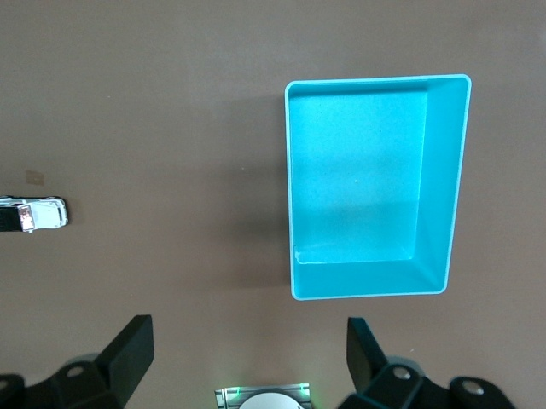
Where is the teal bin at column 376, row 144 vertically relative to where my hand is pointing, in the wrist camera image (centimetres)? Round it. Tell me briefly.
Just 12 centimeters up.
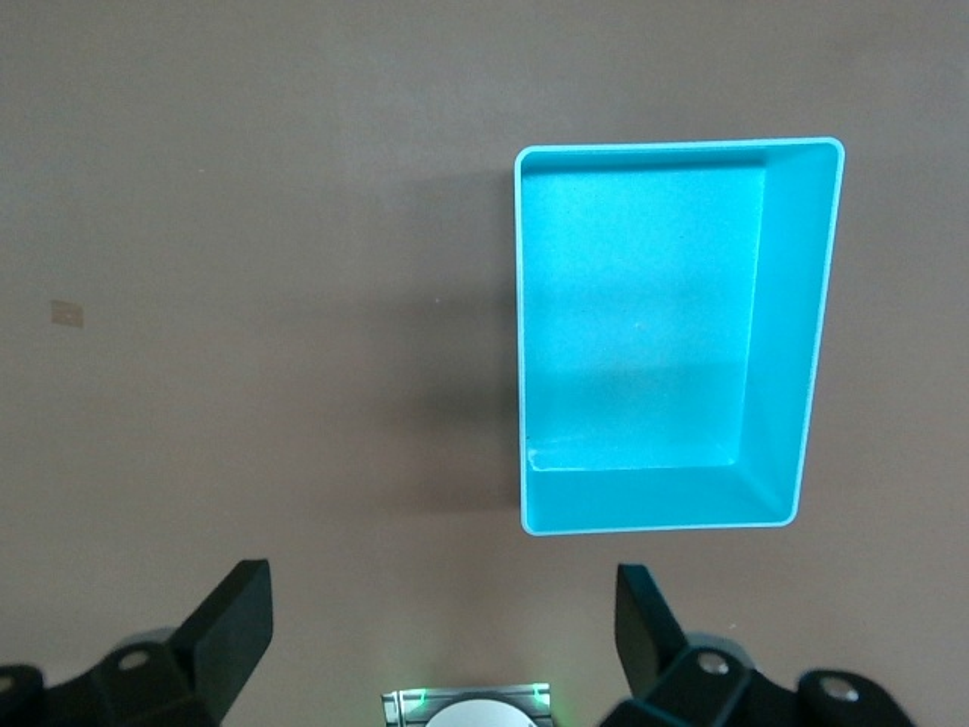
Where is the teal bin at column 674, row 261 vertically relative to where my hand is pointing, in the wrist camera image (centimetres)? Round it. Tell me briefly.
Just 11 centimeters up.
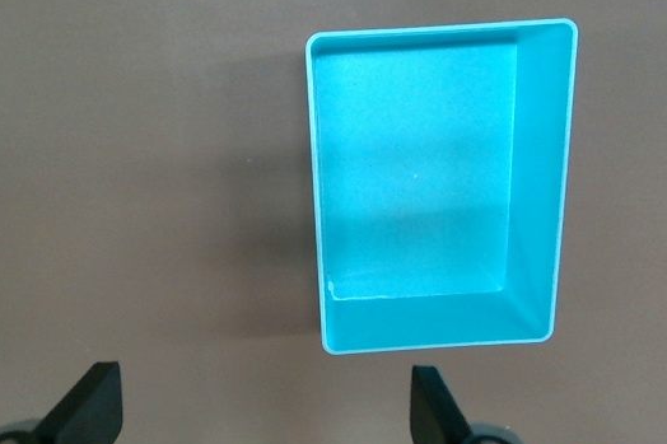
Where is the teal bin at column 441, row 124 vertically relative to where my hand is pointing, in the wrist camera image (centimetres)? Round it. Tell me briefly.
Just 10 centimeters up.
